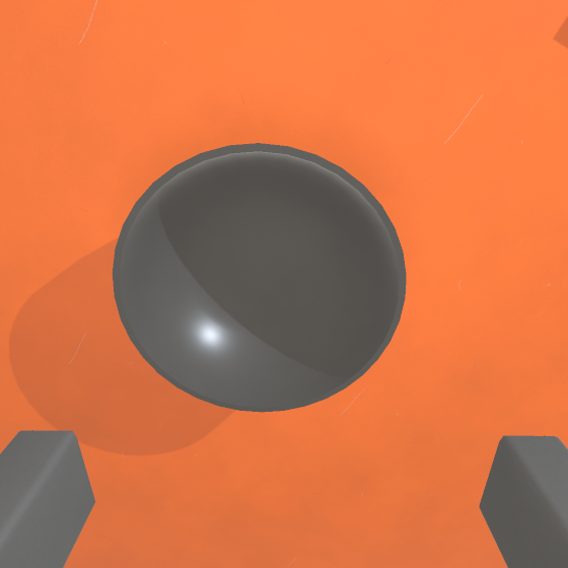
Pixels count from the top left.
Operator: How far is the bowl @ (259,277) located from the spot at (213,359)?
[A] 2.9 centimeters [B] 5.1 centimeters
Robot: B
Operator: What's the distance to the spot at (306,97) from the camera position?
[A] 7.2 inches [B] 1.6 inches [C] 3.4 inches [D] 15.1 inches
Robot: A
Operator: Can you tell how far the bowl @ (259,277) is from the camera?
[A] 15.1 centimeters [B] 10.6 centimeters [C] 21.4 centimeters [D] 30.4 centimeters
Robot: C
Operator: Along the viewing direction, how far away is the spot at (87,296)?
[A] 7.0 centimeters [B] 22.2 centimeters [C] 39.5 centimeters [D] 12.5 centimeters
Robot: B
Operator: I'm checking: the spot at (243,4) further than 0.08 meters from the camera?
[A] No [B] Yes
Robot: B
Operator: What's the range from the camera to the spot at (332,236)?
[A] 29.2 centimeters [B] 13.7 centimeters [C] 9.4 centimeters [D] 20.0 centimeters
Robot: D
